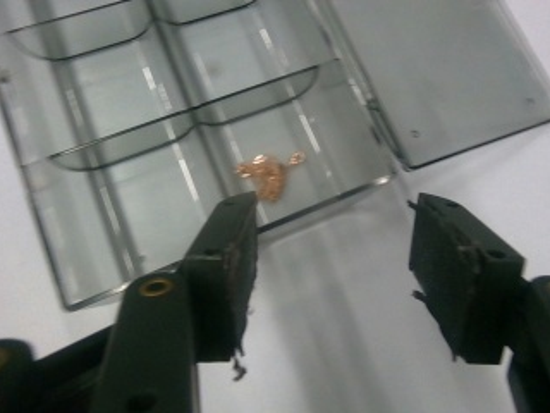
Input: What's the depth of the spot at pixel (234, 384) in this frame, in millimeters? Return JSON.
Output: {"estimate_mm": 162}
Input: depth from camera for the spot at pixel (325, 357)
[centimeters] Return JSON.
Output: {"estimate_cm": 16.6}
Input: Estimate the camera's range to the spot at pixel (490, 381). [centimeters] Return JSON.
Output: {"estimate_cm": 16.7}
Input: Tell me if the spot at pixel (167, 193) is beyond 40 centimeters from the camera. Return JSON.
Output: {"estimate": false}
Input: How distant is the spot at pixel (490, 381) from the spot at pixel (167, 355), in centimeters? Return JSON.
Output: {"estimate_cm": 17.3}
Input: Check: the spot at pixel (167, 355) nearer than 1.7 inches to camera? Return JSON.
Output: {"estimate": false}
